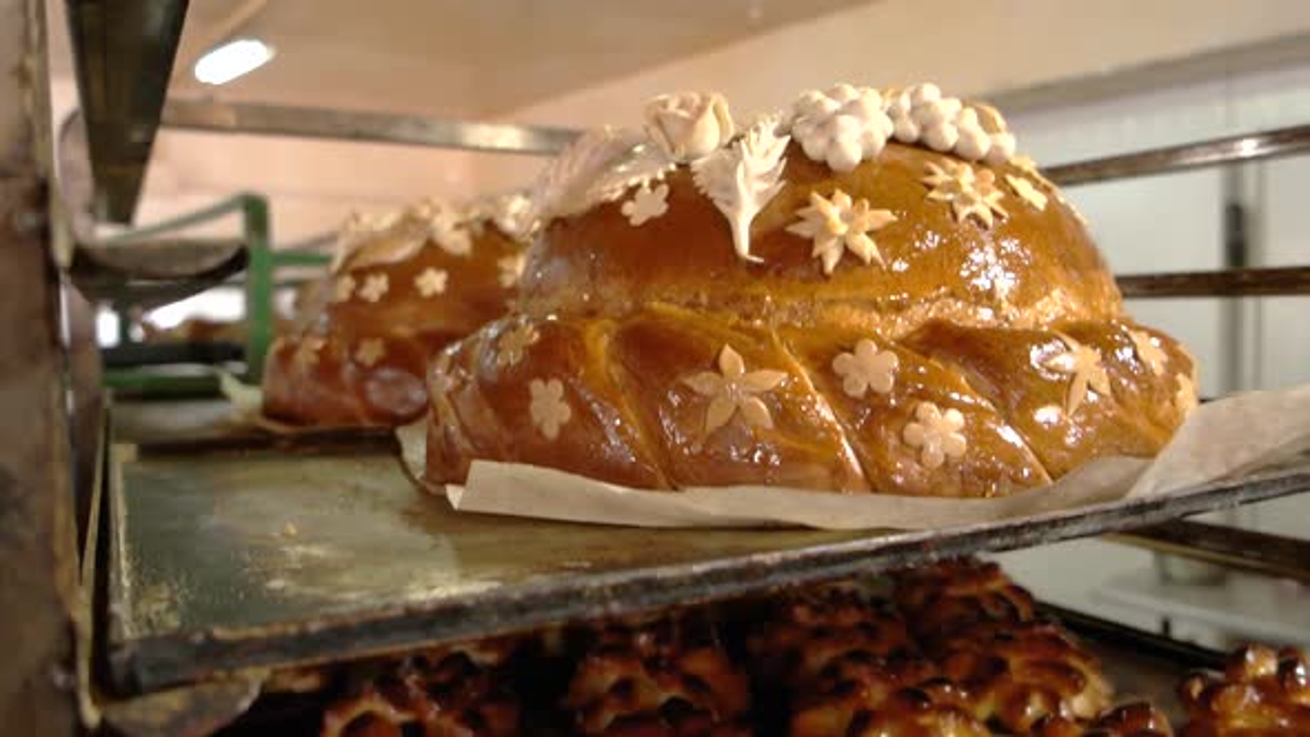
1. What's the span of the round bread loaf @ x=807, y=311 along its longest direction?
[A] 17.0 centimetres
[B] 68.1 centimetres
[C] 34.0 centimetres
[C]
2. What distance is the round bread loaf @ x=807, y=311 from the camera at?
[A] 373.7 centimetres
[B] 79.2 centimetres
[C] 812.0 centimetres
[D] 172.0 centimetres
[B]
